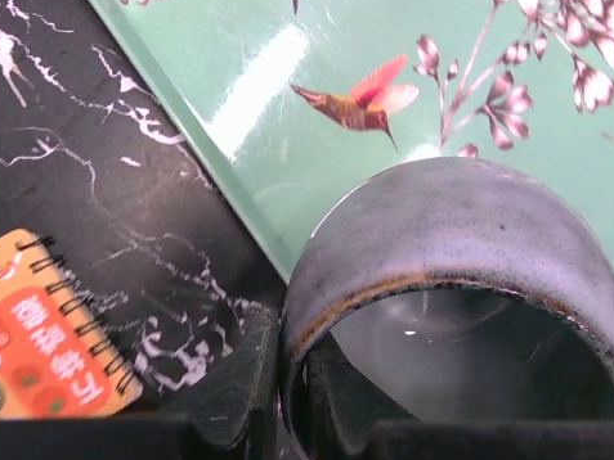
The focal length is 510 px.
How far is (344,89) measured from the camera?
0.933 ft

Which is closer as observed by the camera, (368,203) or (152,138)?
(368,203)

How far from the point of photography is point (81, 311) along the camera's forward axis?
25.1cm

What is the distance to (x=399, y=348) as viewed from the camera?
6.63 inches

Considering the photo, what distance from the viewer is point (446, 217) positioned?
113mm

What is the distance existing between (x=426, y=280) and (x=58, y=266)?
21.8 centimetres

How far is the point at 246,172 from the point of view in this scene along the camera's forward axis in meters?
0.27

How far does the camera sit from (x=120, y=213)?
0.26 m

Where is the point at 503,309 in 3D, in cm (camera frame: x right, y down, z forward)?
(6.5, 2.6, 16.7)

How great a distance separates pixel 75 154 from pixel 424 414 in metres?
0.21

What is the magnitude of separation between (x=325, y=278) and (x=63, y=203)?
0.631 ft

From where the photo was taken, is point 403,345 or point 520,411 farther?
point 403,345

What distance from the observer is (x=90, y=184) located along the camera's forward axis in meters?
0.26

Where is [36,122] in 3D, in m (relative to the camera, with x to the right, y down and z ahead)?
(-0.136, -0.054, 0.254)

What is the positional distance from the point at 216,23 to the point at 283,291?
147 millimetres

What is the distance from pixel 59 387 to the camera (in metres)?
0.25

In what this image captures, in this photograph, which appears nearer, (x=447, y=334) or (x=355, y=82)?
(x=447, y=334)

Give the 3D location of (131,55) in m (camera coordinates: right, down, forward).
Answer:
(-0.084, -0.084, 0.247)

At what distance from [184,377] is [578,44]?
31.0 centimetres

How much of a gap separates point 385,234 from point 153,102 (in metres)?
0.19

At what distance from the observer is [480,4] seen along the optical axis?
11.86 inches

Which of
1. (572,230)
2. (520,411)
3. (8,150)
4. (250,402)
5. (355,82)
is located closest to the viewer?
(250,402)

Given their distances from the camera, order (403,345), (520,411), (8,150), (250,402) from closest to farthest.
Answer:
(250,402) → (520,411) → (403,345) → (8,150)
